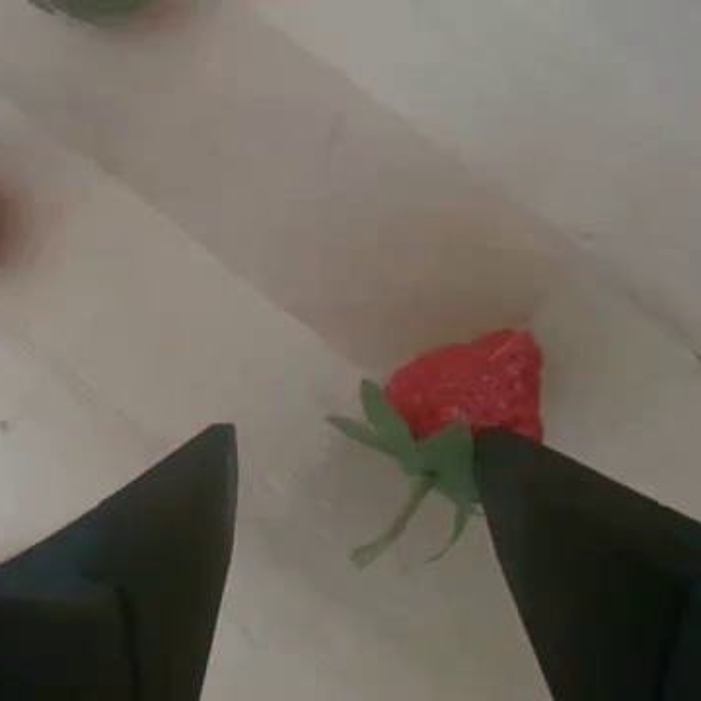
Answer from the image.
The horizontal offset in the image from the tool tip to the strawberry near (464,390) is 0.02 metres to the right.
